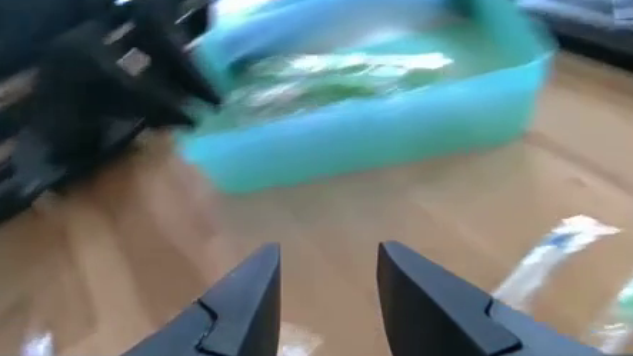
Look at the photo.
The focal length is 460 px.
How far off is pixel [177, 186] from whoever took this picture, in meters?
Depth: 0.389 m.

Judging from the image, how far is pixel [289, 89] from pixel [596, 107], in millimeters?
Looks like 237 mm.

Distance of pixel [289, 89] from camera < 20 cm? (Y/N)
N

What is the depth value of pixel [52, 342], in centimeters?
Depth: 31.1 cm.

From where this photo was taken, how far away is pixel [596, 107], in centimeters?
The camera is 33.3 cm from pixel [596, 107].

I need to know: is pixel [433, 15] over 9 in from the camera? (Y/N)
Y

